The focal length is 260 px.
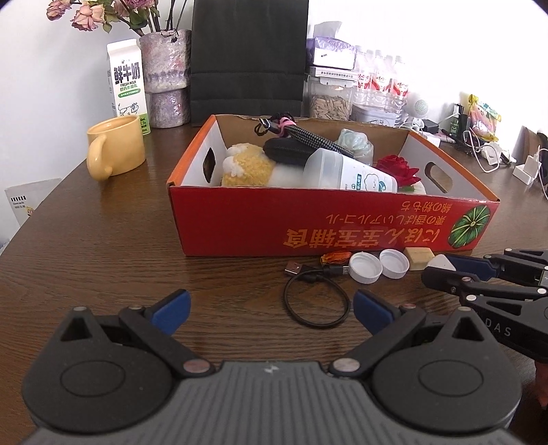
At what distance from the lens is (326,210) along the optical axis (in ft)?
0.621

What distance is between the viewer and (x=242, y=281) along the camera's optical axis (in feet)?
0.660

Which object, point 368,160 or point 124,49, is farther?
point 124,49

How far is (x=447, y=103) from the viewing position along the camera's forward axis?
2.082 feet

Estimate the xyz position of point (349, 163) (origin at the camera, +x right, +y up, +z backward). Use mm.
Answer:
(65, 55, -205)

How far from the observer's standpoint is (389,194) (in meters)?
0.182

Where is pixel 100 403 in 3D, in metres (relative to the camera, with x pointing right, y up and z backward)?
(-0.038, -0.039, -0.037)

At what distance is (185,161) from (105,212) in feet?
0.498

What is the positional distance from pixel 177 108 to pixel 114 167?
27.3 cm

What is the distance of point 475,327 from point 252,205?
0.155 m

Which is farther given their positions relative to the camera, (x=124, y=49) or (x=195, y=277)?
(x=124, y=49)

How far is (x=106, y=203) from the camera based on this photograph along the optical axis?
287 millimetres

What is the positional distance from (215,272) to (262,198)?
7.5cm

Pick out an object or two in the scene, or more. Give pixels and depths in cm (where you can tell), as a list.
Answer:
- yellow mug [115, 149]: 32.0 cm
- milk carton [128, 86]: 42.3 cm
- black paper bag [248, 58]: 46.7 cm
- small white case [441, 264]
- red cardboard box [308, 233]: 20.4 cm

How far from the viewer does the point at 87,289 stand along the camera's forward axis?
179 millimetres

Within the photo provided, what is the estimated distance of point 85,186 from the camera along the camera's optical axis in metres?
0.324

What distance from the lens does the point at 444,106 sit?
64.3 cm

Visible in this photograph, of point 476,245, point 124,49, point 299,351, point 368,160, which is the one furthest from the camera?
point 124,49
